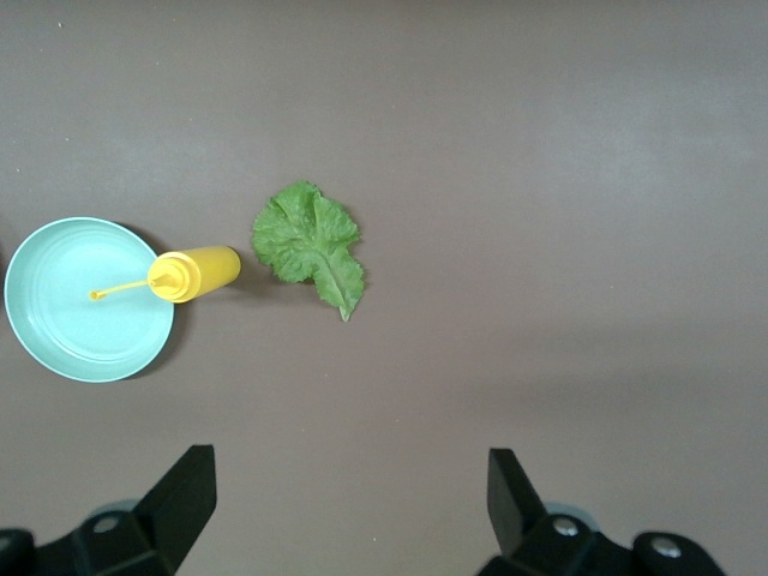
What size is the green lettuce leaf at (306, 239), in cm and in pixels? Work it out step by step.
Physical size ≈ 14.3 cm
Edge pixels: (265, 209), (363, 280)
Size in the image = √((363 - 265)² + (280 - 209)²) = 121 px
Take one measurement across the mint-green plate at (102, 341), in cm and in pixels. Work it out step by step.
Physical size ≈ 19.7 cm
Edge pixels: (58, 221), (115, 379)
Size in the image = √((115 - 58)² + (379 - 221)²) = 168 px
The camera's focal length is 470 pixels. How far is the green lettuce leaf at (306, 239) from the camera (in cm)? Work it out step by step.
Distance = focal length × physical size / size in the image = 470 × 14.3 / 121 = 55.5 cm
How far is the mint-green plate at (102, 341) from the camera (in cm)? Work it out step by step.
Distance = focal length × physical size / size in the image = 470 × 19.7 / 168 = 55.1 cm
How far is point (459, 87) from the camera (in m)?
0.534
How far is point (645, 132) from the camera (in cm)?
54.2
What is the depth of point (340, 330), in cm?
57.5
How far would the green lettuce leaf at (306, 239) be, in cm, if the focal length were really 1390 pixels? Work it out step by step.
Distance = focal length × physical size / size in the image = 1390 × 14.3 / 121 = 164.3 cm
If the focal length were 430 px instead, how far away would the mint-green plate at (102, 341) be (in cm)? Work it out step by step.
Distance = focal length × physical size / size in the image = 430 × 19.7 / 168 = 50.4 cm
